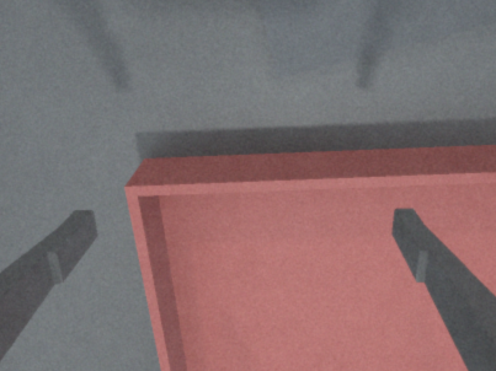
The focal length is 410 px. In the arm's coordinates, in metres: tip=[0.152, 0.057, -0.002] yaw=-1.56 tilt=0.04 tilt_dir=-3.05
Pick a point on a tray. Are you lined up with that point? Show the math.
Tray: pixel (340, 311)
Where the gripper would land: (252, 145)
Error right in the image ≈ 0.050 m
Error up in the image ≈ -0.105 m
Image right, in the arm's axes = (cos(yaw), sin(yaw)) = (cos(-1.56), sin(-1.56)) = (0.011, -1.000)
Image up, in the arm's axes = (-sin(yaw), cos(yaw)) = (1.000, 0.011)
Move = error right × image right + error up × image up = 0.050 × (0.011, -1.000) + (-0.105) × (1.000, 0.011) = (-0.104, -0.051) m
Target = tip + move = (0.152, 0.057) + (-0.104, -0.051) = (0.048, 0.006) m
Length of the move = √((-0.104)² + (-0.051)²) = 0.116 m
Lined up (within 0.02 m)? 0.116 ≥ 0.02, so no
